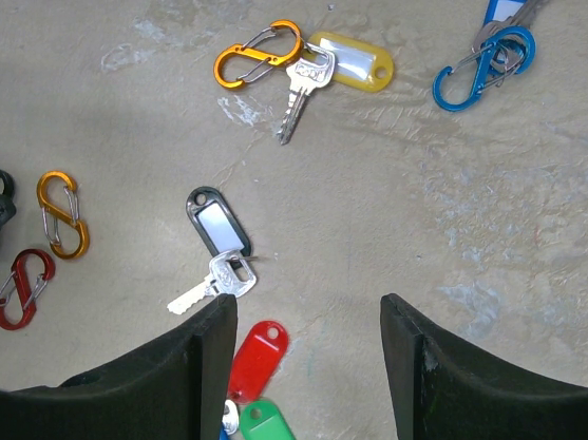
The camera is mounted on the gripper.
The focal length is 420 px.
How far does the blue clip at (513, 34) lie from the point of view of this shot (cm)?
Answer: Maybe 19.8 centimeters.
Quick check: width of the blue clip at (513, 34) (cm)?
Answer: Roughly 1.8 centimeters.
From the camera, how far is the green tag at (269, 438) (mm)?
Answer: Approximately 218 millimeters.
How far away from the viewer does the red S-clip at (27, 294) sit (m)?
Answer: That's 0.238 meters.
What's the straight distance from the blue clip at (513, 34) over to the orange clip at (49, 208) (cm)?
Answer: Best guess: 26.3 centimeters.
